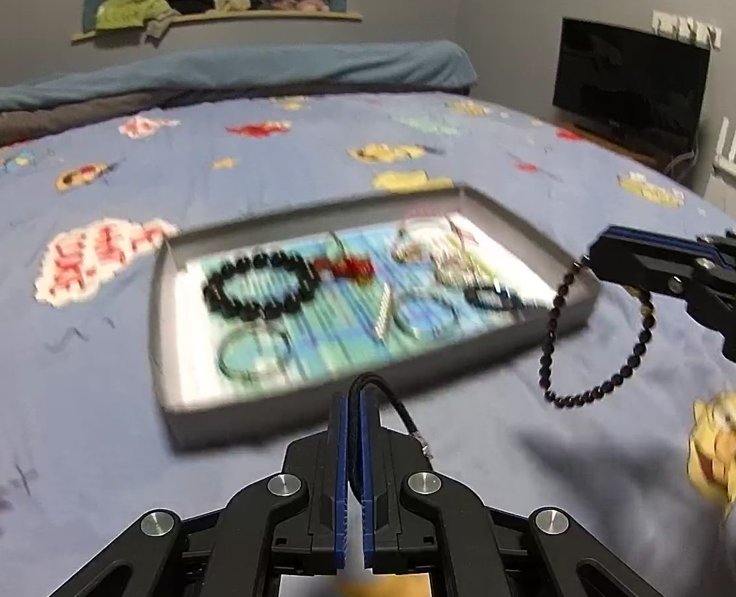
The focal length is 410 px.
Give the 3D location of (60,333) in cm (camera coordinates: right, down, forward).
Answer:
(-22.8, 2.5, 24.2)

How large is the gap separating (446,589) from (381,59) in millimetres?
1325

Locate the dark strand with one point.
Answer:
(594, 344)

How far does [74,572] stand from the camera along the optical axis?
11.4 cm

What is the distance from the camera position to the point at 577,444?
0.627 ft

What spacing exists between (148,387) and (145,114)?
3.006 feet

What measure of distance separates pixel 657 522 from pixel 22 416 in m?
0.369

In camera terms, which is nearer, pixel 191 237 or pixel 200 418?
pixel 200 418

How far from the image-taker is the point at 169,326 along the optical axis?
0.252 meters

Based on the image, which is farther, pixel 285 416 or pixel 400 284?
pixel 400 284

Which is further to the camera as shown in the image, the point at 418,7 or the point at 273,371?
the point at 418,7

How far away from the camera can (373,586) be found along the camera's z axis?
0.138 metres

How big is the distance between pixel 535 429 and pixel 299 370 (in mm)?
140

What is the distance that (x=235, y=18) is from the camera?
1750 millimetres

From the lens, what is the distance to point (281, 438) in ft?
0.652

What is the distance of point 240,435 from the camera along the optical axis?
0.193 metres

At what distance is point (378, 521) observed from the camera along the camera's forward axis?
71 mm

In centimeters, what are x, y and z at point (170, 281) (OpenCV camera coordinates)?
(-15.3, -1.4, 29.3)
